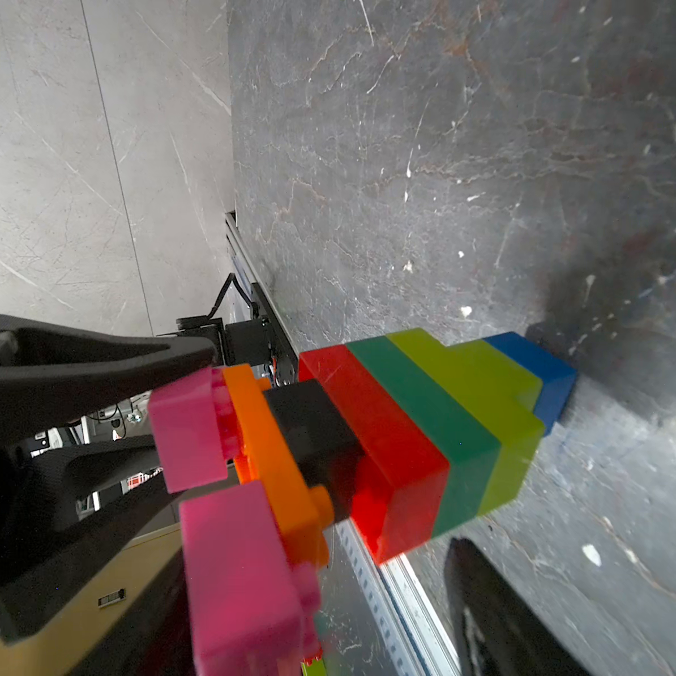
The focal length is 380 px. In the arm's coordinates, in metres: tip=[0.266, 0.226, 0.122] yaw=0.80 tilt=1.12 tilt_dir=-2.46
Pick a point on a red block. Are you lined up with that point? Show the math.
Red block: at (401, 479)
Spot straight below the gripper: (433, 513)
Offset right in the picture ≈ -0.006 m
Offset up in the picture ≈ 0.010 m
Picture right, in the arm's axes = (cos(yaw), sin(yaw)) = (cos(0.80), sin(0.80)) = (0.697, 0.717)
Picture up, in the arm's axes = (-sin(yaw), cos(yaw)) = (-0.717, 0.697)
Move = offset right × picture right + offset up × picture up = -0.006 × (0.697, 0.717) + 0.010 × (-0.717, 0.697) = (-0.011, 0.003) m
Target = tip + move = (0.266, 0.226) + (-0.011, 0.003) = (0.255, 0.229) m
Length of the move = √((-0.011)² + 0.003²) = 0.011 m
Lined up (within 0.02 m)? 0.011 < 0.02, so yes
